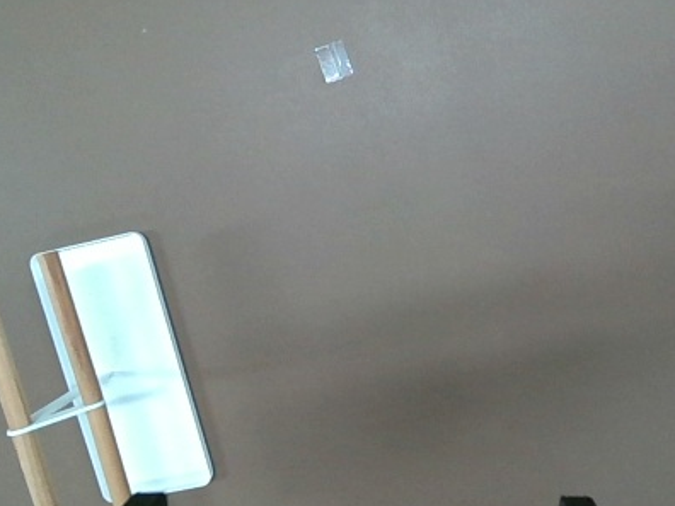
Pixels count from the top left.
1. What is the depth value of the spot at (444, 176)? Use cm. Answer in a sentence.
The spot at (444, 176) appears at a camera distance of 54.9 cm.
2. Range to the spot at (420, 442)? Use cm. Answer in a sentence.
Judging by eye, the spot at (420, 442) is 58.6 cm from the camera.
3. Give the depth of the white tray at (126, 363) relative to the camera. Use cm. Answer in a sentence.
The white tray at (126, 363) sits 61.0 cm from the camera.
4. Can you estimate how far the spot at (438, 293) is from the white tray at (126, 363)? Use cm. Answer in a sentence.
The distance separating the white tray at (126, 363) and the spot at (438, 293) is roughly 28.5 cm.
